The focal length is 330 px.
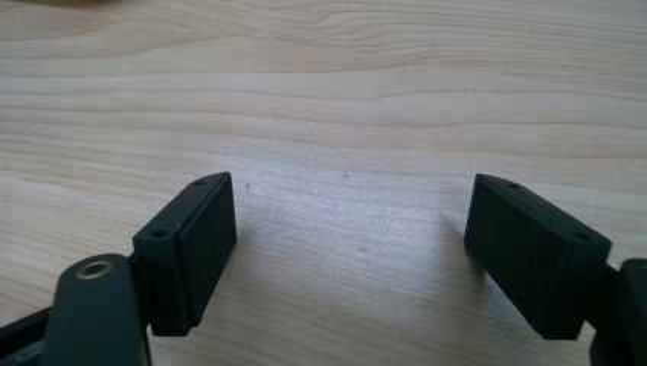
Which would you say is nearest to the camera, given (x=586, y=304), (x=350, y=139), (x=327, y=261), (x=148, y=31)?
(x=586, y=304)

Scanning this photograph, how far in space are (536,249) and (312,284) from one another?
57mm

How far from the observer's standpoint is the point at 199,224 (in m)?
0.065

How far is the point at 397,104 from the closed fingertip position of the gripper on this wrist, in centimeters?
4.4

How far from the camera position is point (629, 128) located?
0.399 ft

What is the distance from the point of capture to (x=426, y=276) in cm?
9.6

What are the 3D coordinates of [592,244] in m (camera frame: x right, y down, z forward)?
(0.047, 0.011, 0.058)

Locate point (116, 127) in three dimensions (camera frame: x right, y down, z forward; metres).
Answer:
(-0.077, -0.021, 0.123)

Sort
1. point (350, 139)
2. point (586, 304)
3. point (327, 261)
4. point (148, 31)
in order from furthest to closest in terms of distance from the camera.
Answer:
point (148, 31) → point (350, 139) → point (327, 261) → point (586, 304)

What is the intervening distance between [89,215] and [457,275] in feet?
0.379

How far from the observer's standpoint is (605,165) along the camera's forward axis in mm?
114

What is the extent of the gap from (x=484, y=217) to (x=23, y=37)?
0.650 feet

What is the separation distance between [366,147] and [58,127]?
0.376ft

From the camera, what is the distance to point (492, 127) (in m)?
0.122

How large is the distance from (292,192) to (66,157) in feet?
0.268

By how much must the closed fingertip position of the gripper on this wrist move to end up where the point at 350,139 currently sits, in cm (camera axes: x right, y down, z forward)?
(0.1, -2.2, 0.7)

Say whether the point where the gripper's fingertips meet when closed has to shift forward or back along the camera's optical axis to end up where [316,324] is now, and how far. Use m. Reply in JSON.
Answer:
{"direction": "back", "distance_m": 0.023}

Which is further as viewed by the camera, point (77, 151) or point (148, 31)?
point (148, 31)

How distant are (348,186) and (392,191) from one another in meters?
0.015

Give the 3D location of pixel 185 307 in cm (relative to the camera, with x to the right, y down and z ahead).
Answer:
(-2.6, 2.3, 6.2)

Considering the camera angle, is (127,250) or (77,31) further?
(77,31)

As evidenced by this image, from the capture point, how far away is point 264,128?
12.2 centimetres

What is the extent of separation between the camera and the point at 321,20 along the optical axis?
0.496ft

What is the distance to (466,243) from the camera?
100 mm

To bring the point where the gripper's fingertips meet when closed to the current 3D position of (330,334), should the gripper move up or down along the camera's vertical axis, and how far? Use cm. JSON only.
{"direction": "down", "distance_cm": 3.4}

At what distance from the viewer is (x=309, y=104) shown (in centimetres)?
12.7
